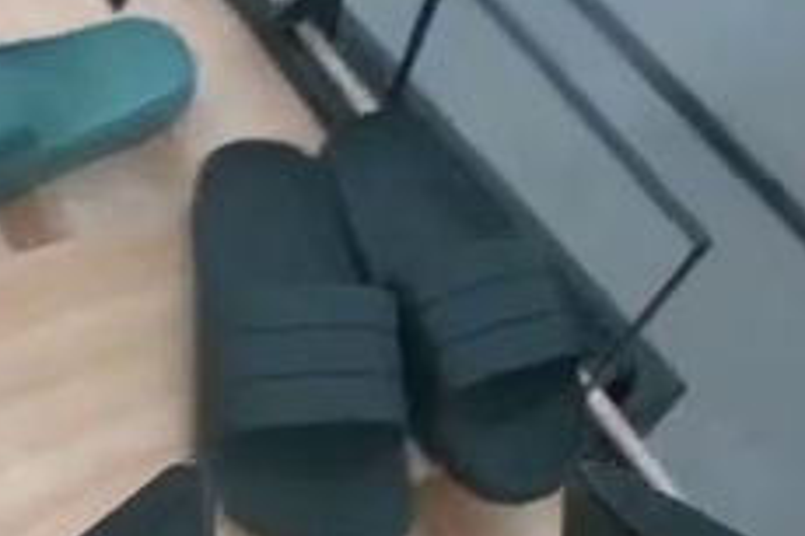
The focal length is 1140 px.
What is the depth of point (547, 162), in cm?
206.1
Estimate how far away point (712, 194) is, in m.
2.109
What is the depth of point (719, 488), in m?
1.695
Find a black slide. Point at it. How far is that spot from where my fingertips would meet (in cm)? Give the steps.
Where the fingertips would meet: pixel (396, 502), depth: about 10.9 cm
Black slide: pixel (299, 359), depth: about 51.1 cm
Ahead = object depth - fingertip depth = 51.1 - 10.9 = 40.2 cm
Right of the fingertips: about -0.4 cm
Down from the fingertips: about 0.4 cm
Distance = sqrt(ahead^2 + right^2 + down^2) = sqrt(40.2^2 + (-0.4)^2 + 0.4^2) = 40.2 cm
